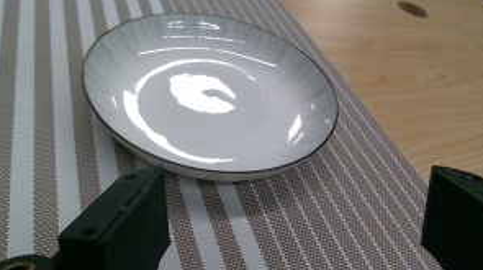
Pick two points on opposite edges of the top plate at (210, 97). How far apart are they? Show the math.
True span ≈ 17.1 cm
Edge pixels: (87, 97), (334, 97)
Span in pixels = 334 − 87 = 247 px
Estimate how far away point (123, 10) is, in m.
0.336
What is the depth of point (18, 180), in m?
0.201
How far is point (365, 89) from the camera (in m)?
0.349
